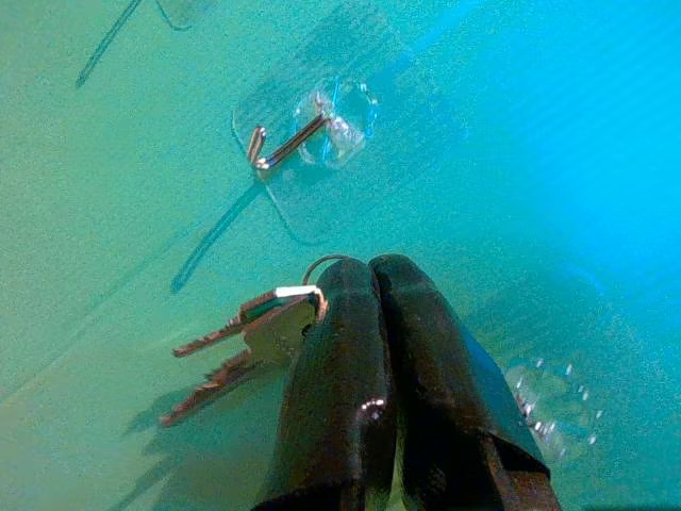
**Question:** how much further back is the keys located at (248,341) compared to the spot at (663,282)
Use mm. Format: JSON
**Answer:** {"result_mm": 30}

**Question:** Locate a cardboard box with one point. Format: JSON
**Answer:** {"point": null}

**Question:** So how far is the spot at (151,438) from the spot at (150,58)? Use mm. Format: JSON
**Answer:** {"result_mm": 133}

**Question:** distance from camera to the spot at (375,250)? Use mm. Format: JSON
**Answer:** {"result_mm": 118}

